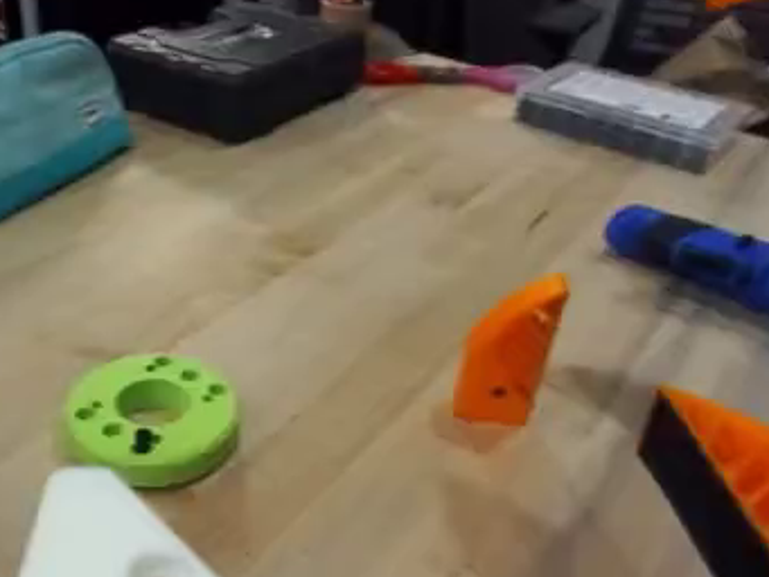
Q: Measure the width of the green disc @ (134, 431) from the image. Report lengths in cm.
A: Approximately 8.6 cm.
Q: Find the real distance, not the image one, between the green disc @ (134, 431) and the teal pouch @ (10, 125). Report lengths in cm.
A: Approximately 32.3 cm.
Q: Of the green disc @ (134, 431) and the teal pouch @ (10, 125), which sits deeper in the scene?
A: The teal pouch.
